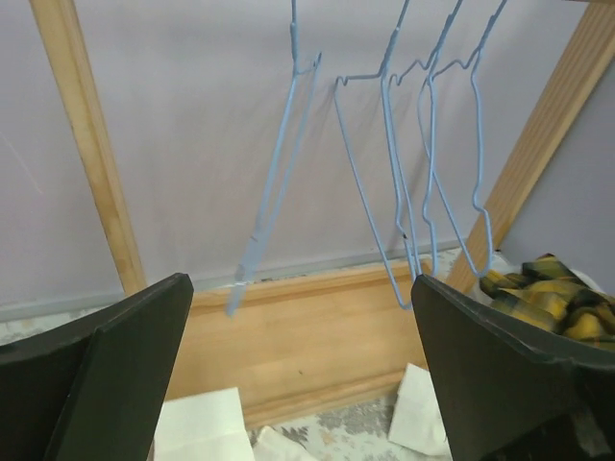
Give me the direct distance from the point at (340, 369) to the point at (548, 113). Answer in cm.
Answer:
48.1 cm.
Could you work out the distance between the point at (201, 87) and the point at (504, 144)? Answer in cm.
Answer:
61.7 cm.
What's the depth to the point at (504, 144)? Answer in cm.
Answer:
77.6 cm.
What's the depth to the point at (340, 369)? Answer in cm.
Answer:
63.0 cm.
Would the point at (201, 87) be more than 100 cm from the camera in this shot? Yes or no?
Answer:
No.
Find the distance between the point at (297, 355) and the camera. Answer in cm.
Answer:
64.0 cm.
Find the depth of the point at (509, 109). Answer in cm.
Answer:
71.4 cm.
